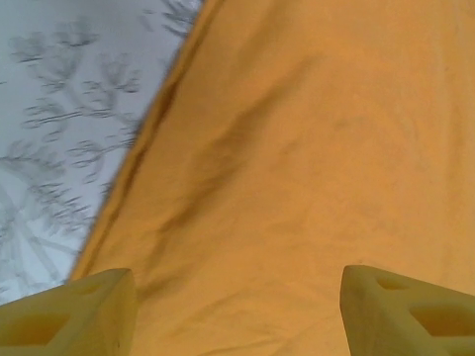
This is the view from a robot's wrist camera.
Input: How much reach is still needed along the approach axis to get level with the cloth seen at x=334, y=125?
Output: 162 millimeters
Input: Sideways move to line up with the cloth seen at x=334, y=125, please.
Output: Right 65 millimeters
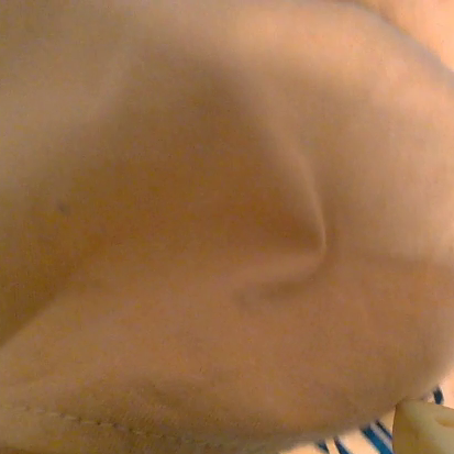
Input: How much reach is still needed along the approach axis to get level with the cloth seen at x=217, y=228?
Output: 23 millimeters
Input: Sideways move to line up with the cloth seen at x=217, y=228, please.
Output: Left 14 millimeters
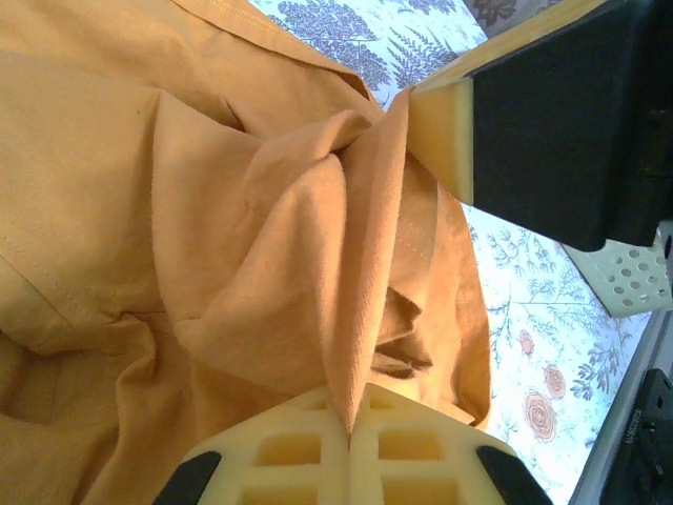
Input: How much reach is still needed along the approach axis to get level with the cloth seen at x=267, y=239?
Output: 23 millimeters
Input: Sideways move to line up with the cloth seen at x=267, y=239, please.
Output: Left 20 millimeters
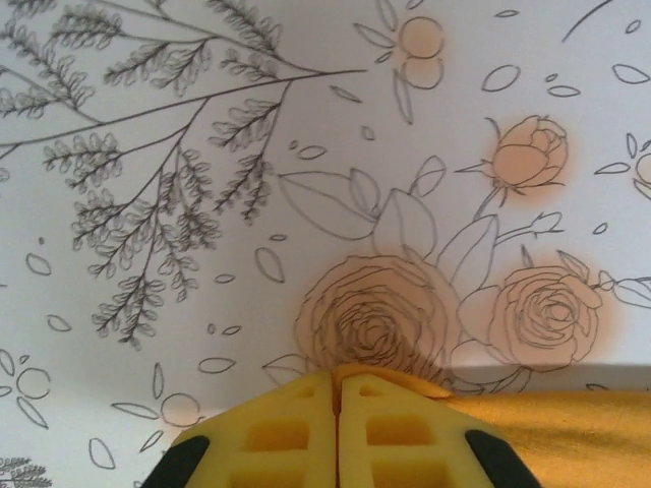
Input: Sideways move to line up with the cloth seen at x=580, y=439, please.
Output: Right 58 millimeters
